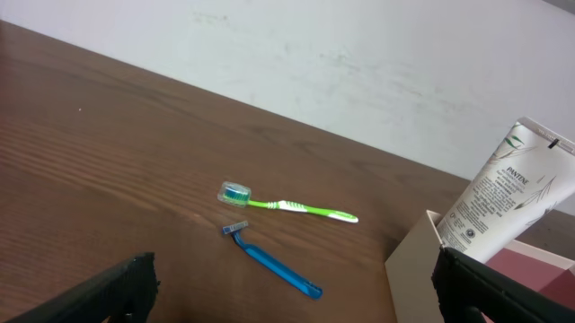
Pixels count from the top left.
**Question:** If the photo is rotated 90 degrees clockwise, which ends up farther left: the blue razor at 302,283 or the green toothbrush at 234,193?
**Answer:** the blue razor

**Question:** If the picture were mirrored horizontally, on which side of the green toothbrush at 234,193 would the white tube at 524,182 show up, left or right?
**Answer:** left

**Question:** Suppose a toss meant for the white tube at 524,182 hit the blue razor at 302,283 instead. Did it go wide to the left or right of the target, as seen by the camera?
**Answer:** left

